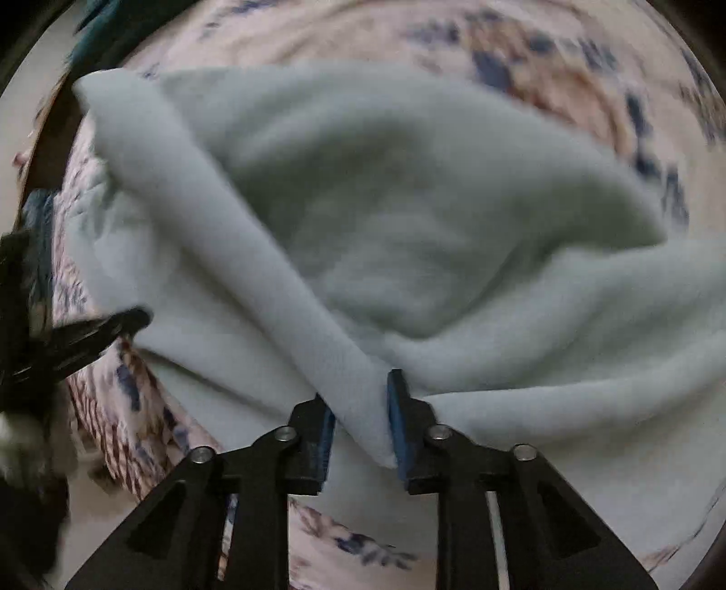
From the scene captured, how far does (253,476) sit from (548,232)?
0.14 meters

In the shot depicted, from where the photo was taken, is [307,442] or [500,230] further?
[500,230]

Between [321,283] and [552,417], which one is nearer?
[552,417]

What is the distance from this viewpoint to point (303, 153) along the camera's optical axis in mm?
109

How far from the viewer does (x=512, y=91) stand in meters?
0.10

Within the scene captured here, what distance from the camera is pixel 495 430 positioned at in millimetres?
95

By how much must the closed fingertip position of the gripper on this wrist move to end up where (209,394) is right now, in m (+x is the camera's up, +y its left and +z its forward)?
(-0.010, 0.082, 0.001)

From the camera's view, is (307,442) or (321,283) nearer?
(307,442)

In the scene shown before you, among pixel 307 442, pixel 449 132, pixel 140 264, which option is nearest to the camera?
pixel 307 442

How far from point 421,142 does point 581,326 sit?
0.11m

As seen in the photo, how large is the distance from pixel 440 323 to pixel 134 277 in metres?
0.18

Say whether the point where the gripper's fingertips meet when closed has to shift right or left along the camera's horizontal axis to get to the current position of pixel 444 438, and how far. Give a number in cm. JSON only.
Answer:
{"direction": "right", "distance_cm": 2.3}

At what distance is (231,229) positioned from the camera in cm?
9.5

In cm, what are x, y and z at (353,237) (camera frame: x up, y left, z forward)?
(3.0, 0.3, 11.9)

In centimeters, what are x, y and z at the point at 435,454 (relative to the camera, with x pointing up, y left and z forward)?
(-4.1, -2.1, 7.1)

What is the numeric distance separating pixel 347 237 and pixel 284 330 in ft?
0.16

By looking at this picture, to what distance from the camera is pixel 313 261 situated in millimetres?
125

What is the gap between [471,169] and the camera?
0.10 m

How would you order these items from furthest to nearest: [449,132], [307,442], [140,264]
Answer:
[140,264]
[449,132]
[307,442]

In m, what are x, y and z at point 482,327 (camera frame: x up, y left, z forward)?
(-0.008, -0.050, 0.109)

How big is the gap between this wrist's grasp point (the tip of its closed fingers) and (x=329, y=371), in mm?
35

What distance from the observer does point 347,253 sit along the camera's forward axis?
0.395 ft

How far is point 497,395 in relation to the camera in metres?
0.10

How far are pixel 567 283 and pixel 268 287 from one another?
0.12 metres

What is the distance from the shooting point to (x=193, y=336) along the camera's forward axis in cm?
12.5

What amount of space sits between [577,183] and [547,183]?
0.02 m
